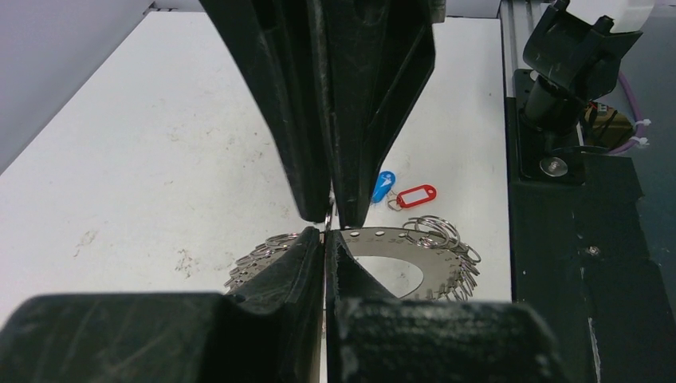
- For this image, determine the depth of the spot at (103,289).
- 0.387 m
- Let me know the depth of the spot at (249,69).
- 0.113 m
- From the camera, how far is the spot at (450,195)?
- 0.407 m
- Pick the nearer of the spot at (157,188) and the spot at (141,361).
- The spot at (141,361)
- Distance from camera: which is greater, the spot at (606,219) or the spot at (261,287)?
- The spot at (606,219)
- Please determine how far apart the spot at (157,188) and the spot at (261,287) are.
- 0.438 m
